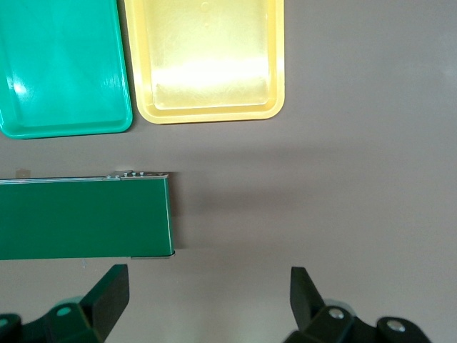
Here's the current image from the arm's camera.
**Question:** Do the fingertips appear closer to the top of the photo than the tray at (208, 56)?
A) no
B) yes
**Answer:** A

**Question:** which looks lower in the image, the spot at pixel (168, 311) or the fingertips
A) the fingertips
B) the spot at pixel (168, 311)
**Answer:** B

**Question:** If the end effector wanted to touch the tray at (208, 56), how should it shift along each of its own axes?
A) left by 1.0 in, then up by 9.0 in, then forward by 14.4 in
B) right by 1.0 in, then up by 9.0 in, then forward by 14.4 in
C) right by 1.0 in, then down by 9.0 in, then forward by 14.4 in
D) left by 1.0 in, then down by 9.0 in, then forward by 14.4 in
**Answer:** A

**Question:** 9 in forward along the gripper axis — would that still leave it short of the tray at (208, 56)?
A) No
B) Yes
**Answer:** B

